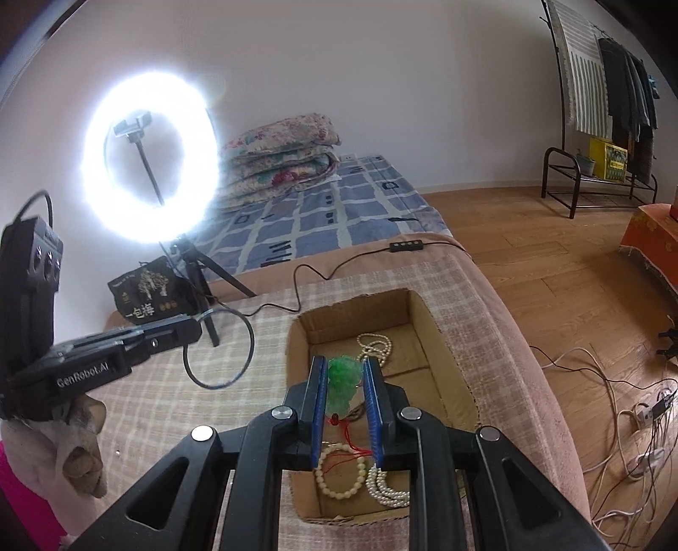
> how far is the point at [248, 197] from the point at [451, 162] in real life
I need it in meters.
Roughly 1.260m in a straight line.
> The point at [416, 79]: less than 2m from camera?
Yes.
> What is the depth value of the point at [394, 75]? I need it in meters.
It's about 1.074m away.
